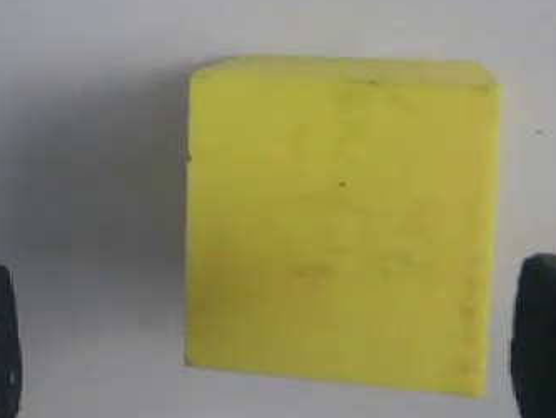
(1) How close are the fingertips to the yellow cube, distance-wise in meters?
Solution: ~0.044 meters
